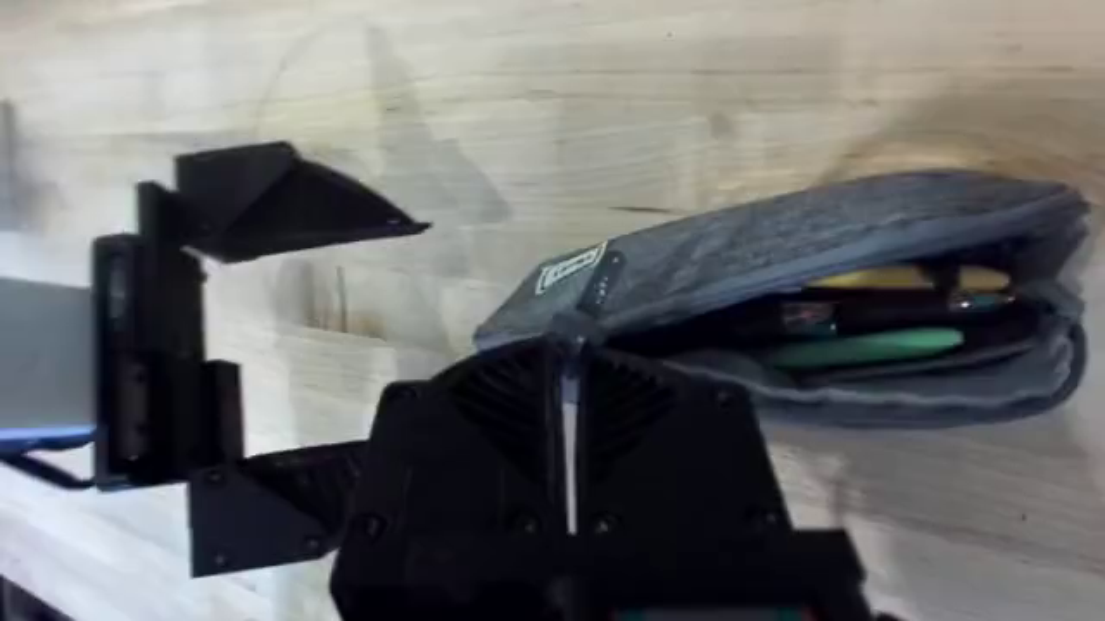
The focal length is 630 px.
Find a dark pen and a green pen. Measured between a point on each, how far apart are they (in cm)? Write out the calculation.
Dark pen: at (829, 318), depth ≈ 23.6 cm
Green pen: at (864, 347), depth ≈ 23.4 cm
Offset in the image plane ≈ 1.6 cm
Depth offset = 23.6 - 23.4 = 0.2 cm
Distance = √(offset in the image plane² + depth offset²) = √(1.6² + 0.2²) = 1.6 cm
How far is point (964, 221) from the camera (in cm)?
19.0
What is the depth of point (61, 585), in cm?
68.2
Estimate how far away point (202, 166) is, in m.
0.274
